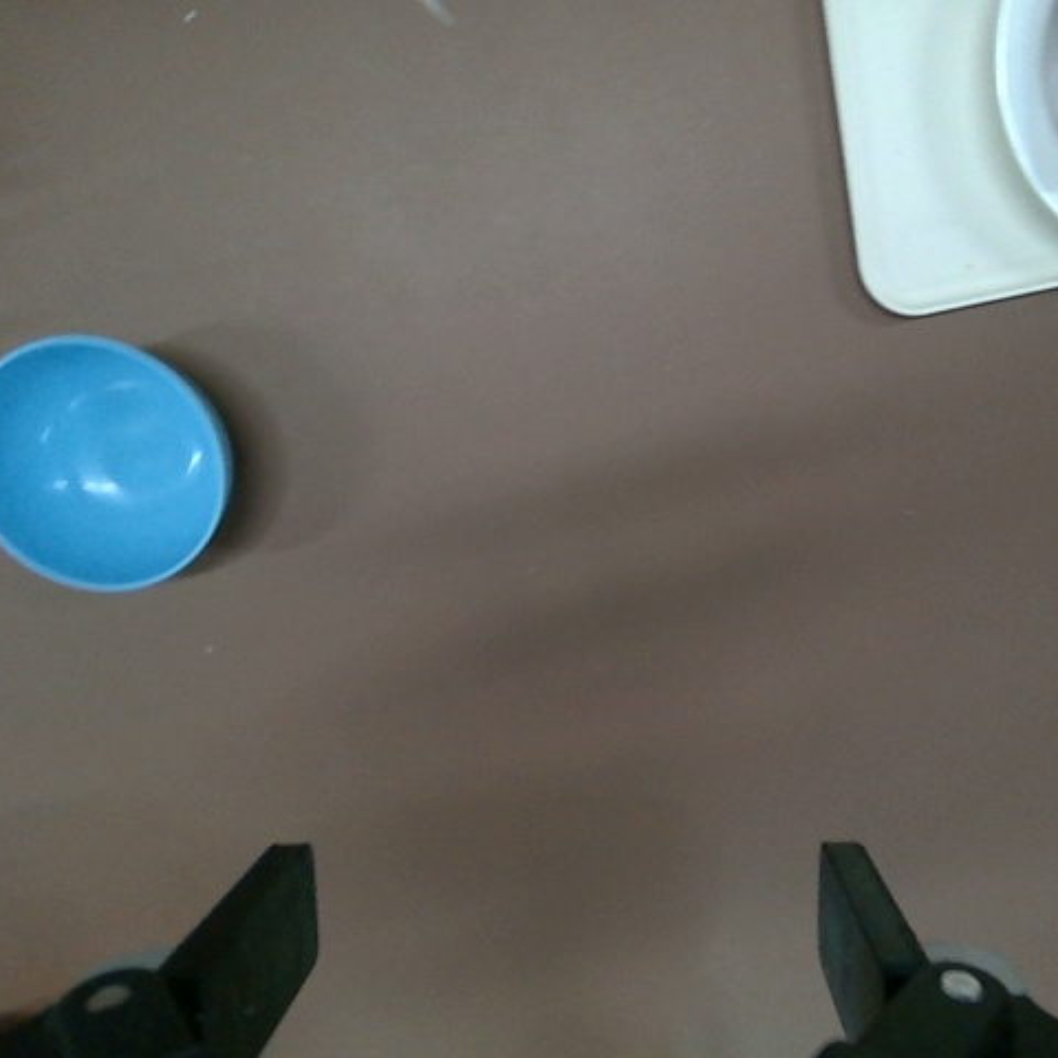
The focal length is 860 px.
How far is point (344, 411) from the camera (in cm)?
48.9
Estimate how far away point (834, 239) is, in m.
0.481
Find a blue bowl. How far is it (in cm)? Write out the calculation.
Position in the image: (91, 450)
Edges: (37, 572), (147, 353)
Size in pixels = √((147 - 37)² + (572 - 353)²) = 245 px
Physical size ≈ 13.1 cm
Distance = focal length × physical size / size in pixels = 860 × 13.1 / 245 = 46.0 cm
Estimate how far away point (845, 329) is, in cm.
49.3
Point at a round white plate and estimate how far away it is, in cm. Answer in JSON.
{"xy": [1037, 60], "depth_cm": 46.5}
